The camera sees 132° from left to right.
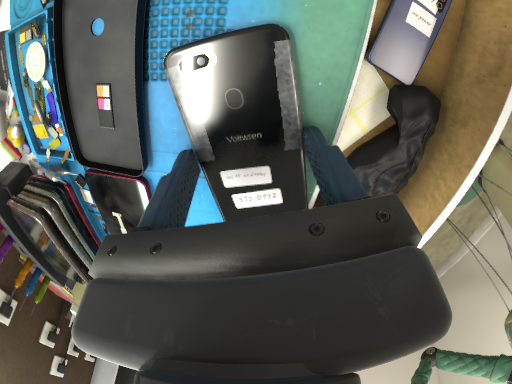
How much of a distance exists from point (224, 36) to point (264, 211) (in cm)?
13.2

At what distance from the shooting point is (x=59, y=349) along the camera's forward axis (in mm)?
433

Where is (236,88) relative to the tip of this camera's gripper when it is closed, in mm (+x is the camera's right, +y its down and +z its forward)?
(-6, -30, -31)

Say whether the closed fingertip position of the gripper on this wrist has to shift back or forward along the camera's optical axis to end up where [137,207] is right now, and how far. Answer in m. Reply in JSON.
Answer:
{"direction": "forward", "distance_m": 0.043}

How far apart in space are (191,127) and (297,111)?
0.068m

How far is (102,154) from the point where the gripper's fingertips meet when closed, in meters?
0.131

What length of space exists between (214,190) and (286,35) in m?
0.120

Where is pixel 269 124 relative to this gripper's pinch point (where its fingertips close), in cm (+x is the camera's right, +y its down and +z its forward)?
(1.3, -1.2, -1.8)

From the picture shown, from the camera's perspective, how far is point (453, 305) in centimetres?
135.8

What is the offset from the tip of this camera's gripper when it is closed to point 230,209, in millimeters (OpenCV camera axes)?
(-16, 44, 34)

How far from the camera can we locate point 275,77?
0.370 feet

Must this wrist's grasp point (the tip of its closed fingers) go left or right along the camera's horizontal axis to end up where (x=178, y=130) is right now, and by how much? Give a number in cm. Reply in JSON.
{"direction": "left", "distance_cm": 5.0}

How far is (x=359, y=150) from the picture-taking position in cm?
27.8

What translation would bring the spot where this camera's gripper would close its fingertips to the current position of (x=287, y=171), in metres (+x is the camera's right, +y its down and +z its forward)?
(0.027, 0.015, 0.005)

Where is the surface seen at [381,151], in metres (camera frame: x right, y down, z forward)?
(0.161, -0.052, 0.251)

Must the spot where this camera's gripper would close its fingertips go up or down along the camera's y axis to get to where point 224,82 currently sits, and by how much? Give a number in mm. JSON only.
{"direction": "up", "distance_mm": 34}

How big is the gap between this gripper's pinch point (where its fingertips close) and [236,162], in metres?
0.013

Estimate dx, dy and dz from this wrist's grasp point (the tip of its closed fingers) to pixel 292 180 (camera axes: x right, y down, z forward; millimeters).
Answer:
(31, 21, 10)

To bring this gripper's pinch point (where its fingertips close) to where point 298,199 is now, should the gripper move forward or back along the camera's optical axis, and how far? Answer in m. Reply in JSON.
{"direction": "forward", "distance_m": 0.021}

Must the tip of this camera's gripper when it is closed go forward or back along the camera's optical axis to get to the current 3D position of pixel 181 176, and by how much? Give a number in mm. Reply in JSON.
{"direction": "back", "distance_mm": 25}
